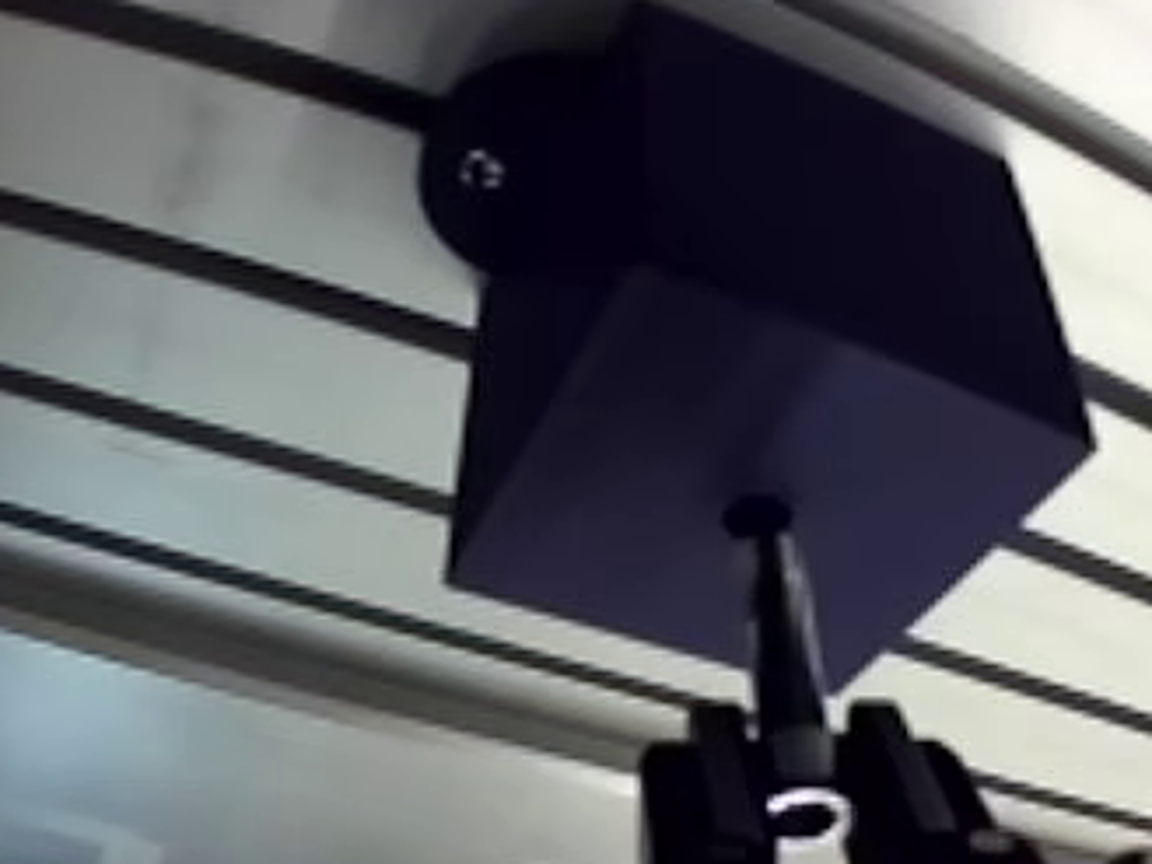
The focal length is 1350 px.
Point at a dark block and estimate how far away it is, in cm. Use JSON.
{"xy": [782, 337], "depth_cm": 16.9}
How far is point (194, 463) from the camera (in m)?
0.301
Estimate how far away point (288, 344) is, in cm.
27.0
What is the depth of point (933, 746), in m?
0.160
